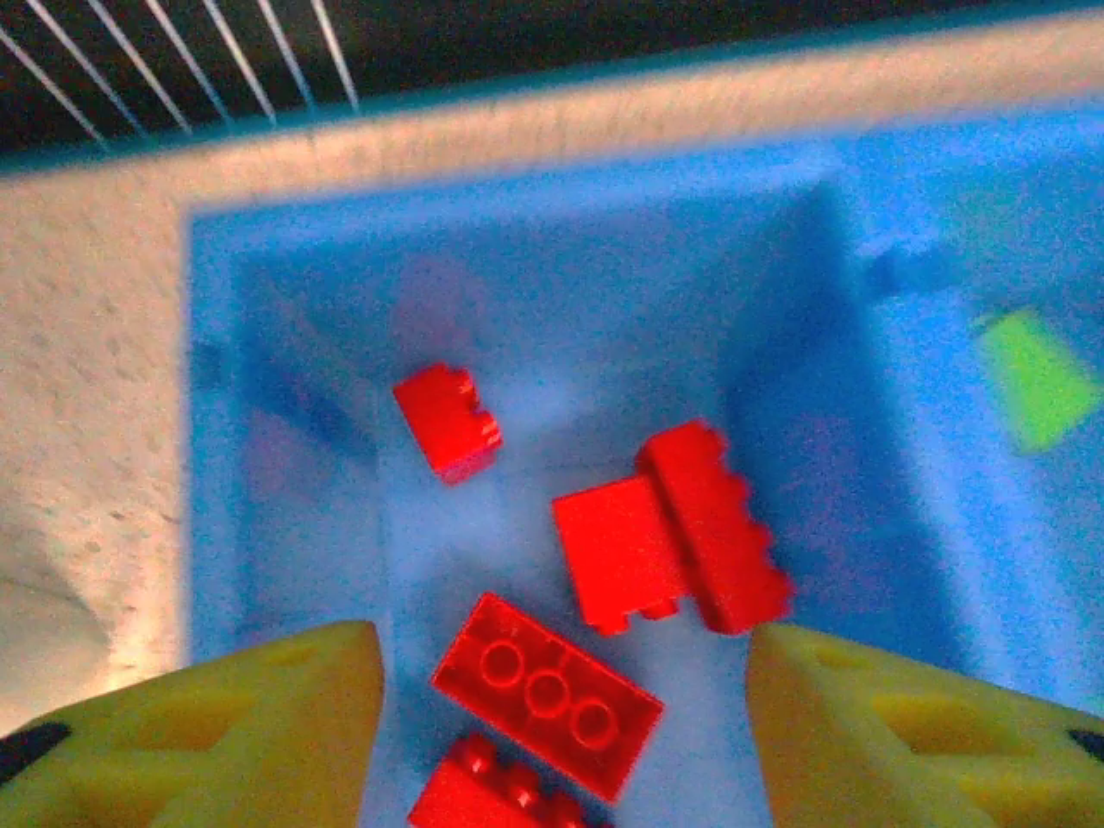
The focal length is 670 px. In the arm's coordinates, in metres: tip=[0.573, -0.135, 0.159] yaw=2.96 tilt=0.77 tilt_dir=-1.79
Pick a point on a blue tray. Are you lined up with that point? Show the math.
Blue tray: pixel (787, 292)
Where the gripper would land if it went straight down: (550, 637)
Gap right in the image ≈ 0.062 m
Gap up in the image ≈ 0.089 m
Image right, in the arm's axes = (cos(yaw), sin(yaw)) = (cos(2.96), sin(2.96)) = (-0.984, 0.181)
Image up, in the arm's axes = (-sin(yaw), cos(yaw)) = (-0.181, -0.984)
Move = gap right × image right + gap up × image up = 0.062 × (-0.984, 0.181) + 0.089 × (-0.181, -0.984) = (-0.077, -0.076) m
Goal = tip + move = (0.573, -0.135) + (-0.077, -0.076) = (0.496, -0.211) m
Distance to move = √((-0.077)² + (-0.076)²) = 0.108 m
Lined up (within 0.02 m)? 0.108 ≥ 0.02, so no
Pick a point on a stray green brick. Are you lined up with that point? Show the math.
Stray green brick: pixel (1047, 392)
Where the gripper would land if it went straight down: (550, 637)
Gap right in the image ≈ 0.159 m
Gap up in the image ≈ 0.074 m
Image right, in the arm's axes = (cos(yaw), sin(yaw)) = (cos(2.96), sin(2.96)) = (-0.984, 0.181)
Image up, in the arm's axes = (-sin(yaw), cos(yaw)) = (-0.181, -0.984)
Move = gap right × image right + gap up × image up = 0.159 × (-0.984, 0.181) + 0.074 × (-0.181, -0.984) = (-0.170, -0.044) m
Goal = tip + move = (0.573, -0.135) + (-0.170, -0.044) = (0.403, -0.179) m
Distance to move = √((-0.170)² + (-0.044)²) = 0.176 m
Lined up (within 0.02 m)? 0.176 ≥ 0.02, so no
